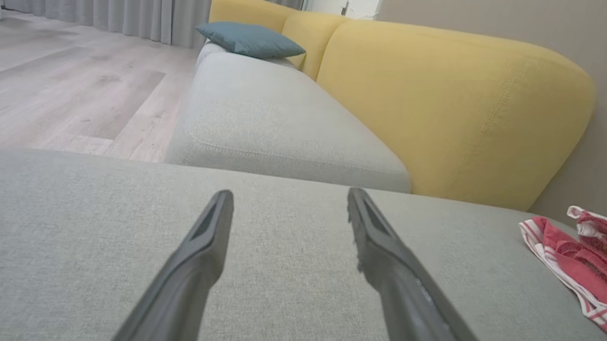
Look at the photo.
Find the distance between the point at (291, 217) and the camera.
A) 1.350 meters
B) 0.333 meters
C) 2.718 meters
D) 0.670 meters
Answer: B) 0.333 meters
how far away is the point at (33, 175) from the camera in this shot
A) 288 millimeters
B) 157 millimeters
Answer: A) 288 millimeters
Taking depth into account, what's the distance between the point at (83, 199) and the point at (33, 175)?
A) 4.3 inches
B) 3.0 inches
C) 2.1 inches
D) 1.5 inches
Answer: B) 3.0 inches
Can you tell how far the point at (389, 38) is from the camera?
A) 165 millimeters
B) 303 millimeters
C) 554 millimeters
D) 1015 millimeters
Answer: D) 1015 millimeters
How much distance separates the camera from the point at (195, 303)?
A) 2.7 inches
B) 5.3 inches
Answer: A) 2.7 inches
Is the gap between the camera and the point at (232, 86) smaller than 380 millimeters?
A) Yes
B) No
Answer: B) No
